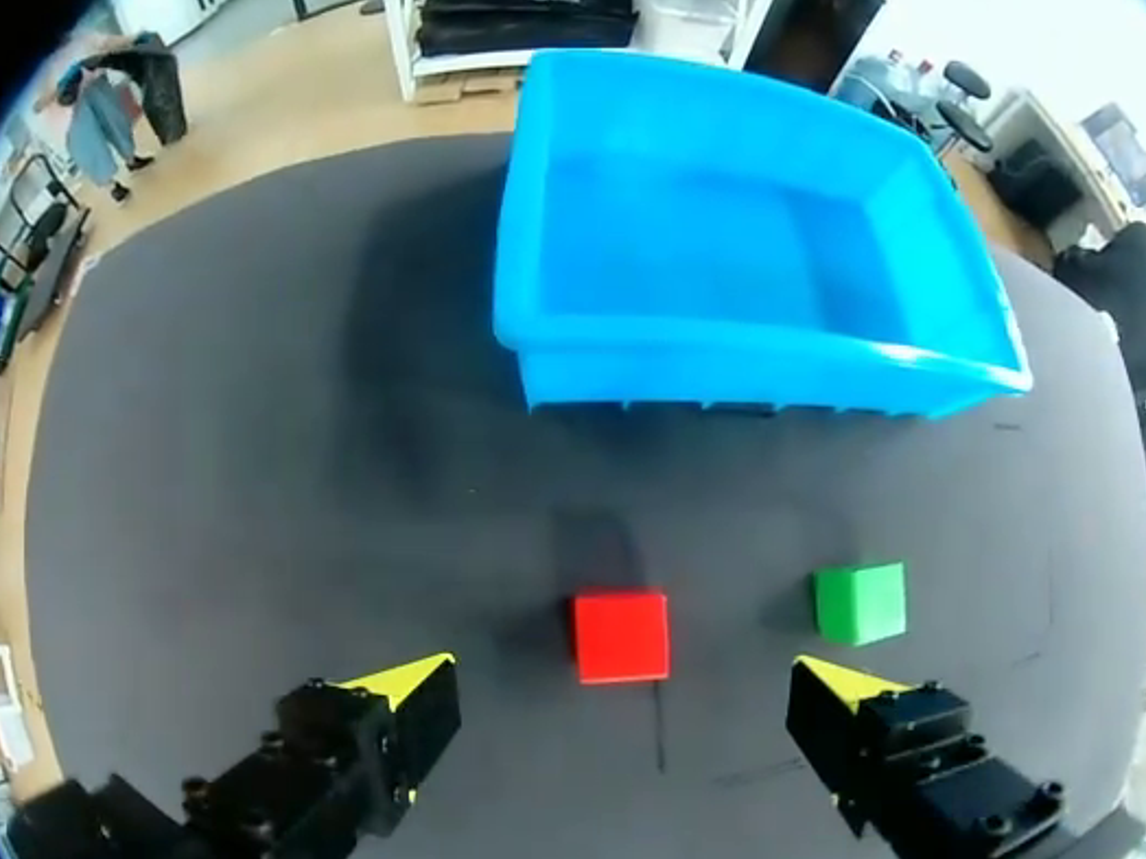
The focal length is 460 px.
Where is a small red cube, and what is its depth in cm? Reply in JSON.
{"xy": [624, 626], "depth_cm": 14.7}
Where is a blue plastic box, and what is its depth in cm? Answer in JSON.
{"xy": [720, 234], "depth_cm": 20.4}
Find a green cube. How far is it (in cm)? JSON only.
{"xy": [860, 599], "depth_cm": 15.8}
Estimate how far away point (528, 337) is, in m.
0.114
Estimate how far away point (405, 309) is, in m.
0.181
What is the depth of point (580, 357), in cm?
13.7
